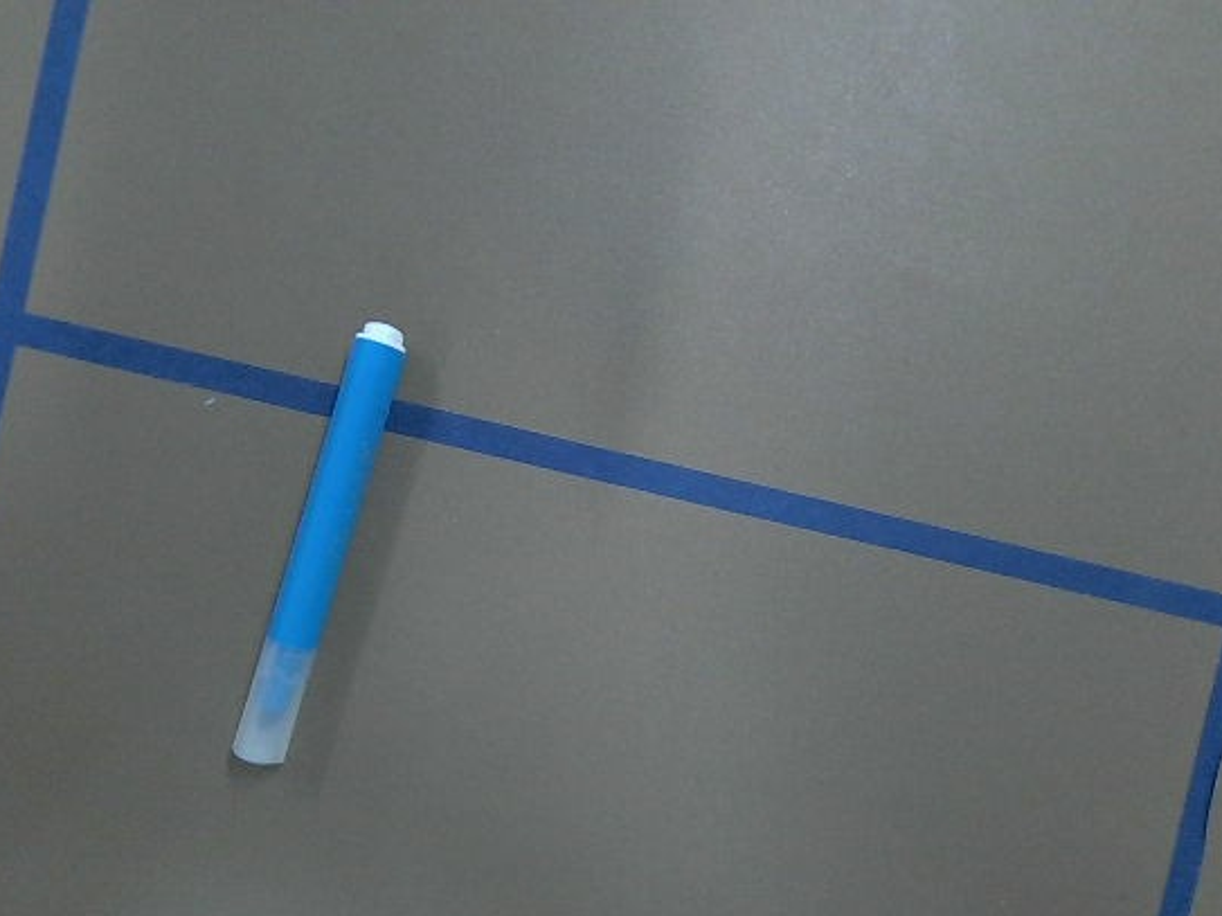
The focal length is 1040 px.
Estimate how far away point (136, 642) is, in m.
0.31
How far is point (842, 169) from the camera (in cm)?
31.9
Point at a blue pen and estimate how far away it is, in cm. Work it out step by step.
Location: (376, 358)
Endpoints: (255, 761), (387, 324)
Size in pixels = √((387 - 255)² + (761 - 324)²) = 457 px
Physical size ≈ 13.4 cm
Depth = focal length · physical size / size in pixels = 1040 · 13.4 / 457 = 30.5 cm
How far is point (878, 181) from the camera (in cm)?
32.0
